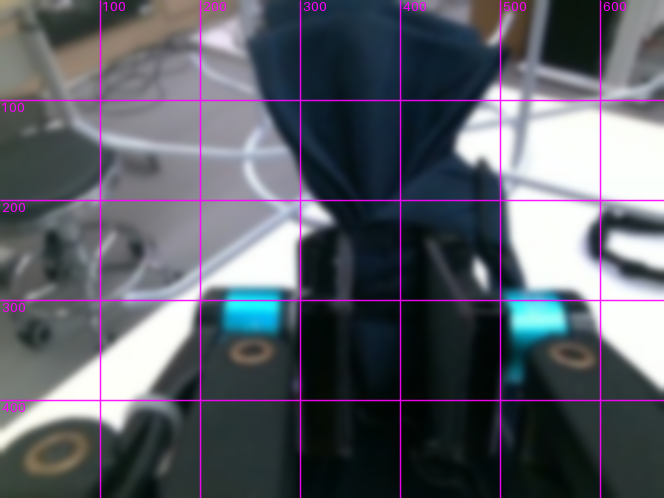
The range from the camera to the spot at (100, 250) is 127cm.
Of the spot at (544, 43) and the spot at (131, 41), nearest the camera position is the spot at (544, 43).
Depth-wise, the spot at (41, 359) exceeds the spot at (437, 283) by 111cm.
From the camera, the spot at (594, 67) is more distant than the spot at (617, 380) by 191cm.
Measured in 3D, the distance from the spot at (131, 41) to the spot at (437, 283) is 286cm.
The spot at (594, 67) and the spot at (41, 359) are 210cm apart.
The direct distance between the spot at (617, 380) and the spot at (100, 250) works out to 135cm.
